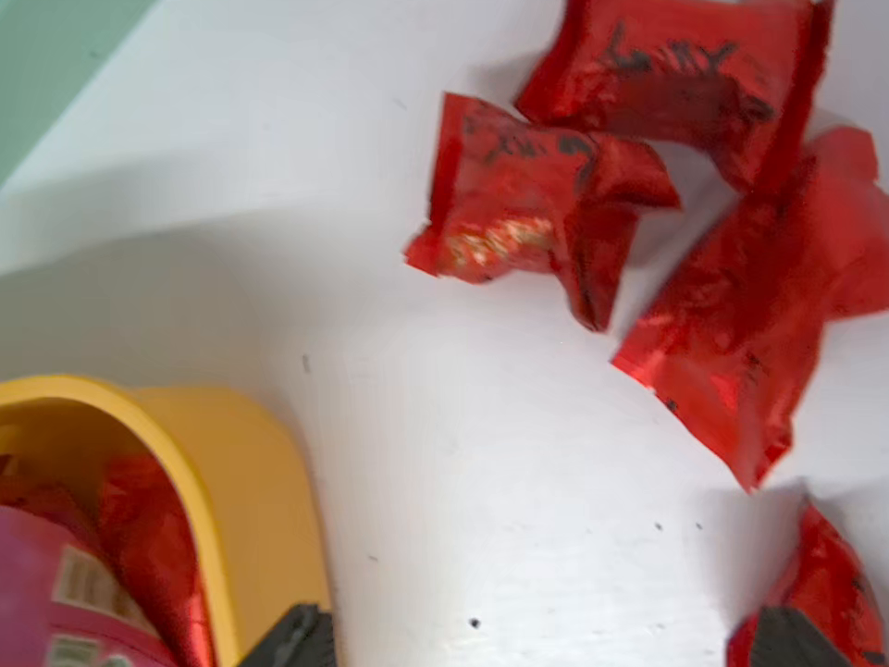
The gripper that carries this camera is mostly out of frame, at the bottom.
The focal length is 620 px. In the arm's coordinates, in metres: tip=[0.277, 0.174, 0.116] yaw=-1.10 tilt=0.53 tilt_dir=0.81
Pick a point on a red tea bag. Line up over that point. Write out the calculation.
Red tea bag: at (806, 260)
Going straight down, the gripper lands at: (592, 466)
Offset right in the image ≈ 0.057 m
Offset up in the image ≈ 0.060 m
Image right, in the arm's axes = (cos(yaw), sin(yaw)) = (cos(-1.10), sin(-1.10)) = (0.454, -0.891)
Image up, in the arm's axes = (-sin(yaw), cos(yaw)) = (0.891, 0.454)
Move = offset right * image right + offset up * image up = 0.057 * (0.454, -0.891) + 0.060 * (0.891, 0.454) = (0.079, -0.024) m
Target = tip + move = (0.277, 0.174) + (0.079, -0.024) = (0.356, 0.150) m
Distance to move = sqrt(0.079^2 + (-0.024)^2) = 0.083 m
Lined up before the move (within 0.02 m)? 0.083 >= 0.02, so no
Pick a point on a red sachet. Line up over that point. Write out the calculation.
Red sachet: at (540, 194)
Going straight down, the gripper lands at: (592, 466)
Offset right in the image ≈ -0.009 m
Offset up in the image ≈ 0.077 m
Image right, in the arm's axes = (cos(yaw), sin(yaw)) = (cos(-1.10), sin(-1.10)) = (0.454, -0.891)
Image up, in the arm's axes = (-sin(yaw), cos(yaw)) = (0.891, 0.454)
Move = offset right * image right + offset up * image up = -0.009 * (0.454, -0.891) + 0.077 * (0.891, 0.454) = (0.065, 0.043) m
Target = tip + move = (0.277, 0.174) + (0.065, 0.043) = (0.342, 0.217) m
Distance to move = sqrt(0.065^2 + 0.043^2) = 0.078 m
Lined up before the move (within 0.02 m)? 0.078 >= 0.02, so no
